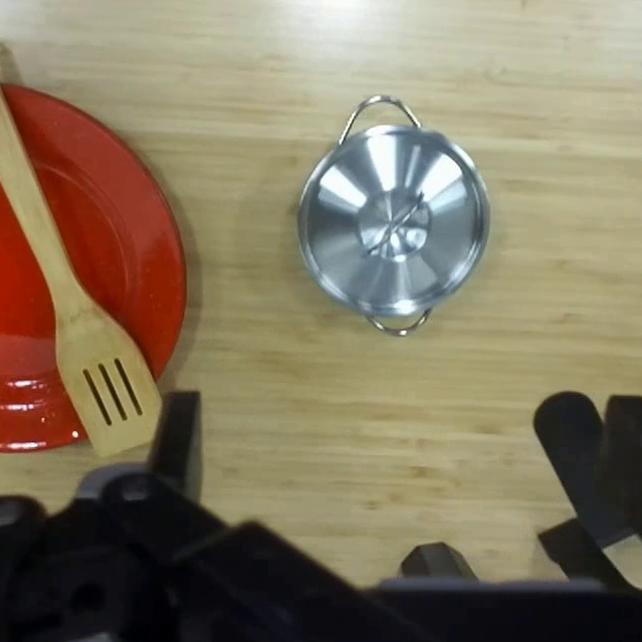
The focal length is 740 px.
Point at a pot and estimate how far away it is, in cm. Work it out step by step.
Pixel: (393, 214)
Edges: (336, 301), (448, 140)
Size in pixels = sqrt((448 - 336)^2 + (301 - 140)^2) = 196 px
Physical size ≈ 12.2 cm
Distance = focal length * physical size / size in pixels = 740 * 12.2 / 196 = 46.1 cm
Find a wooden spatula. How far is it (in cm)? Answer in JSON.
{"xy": [107, 378], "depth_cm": 52.0}
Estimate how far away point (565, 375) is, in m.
0.558
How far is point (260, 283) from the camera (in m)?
0.531
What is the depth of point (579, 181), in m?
0.512
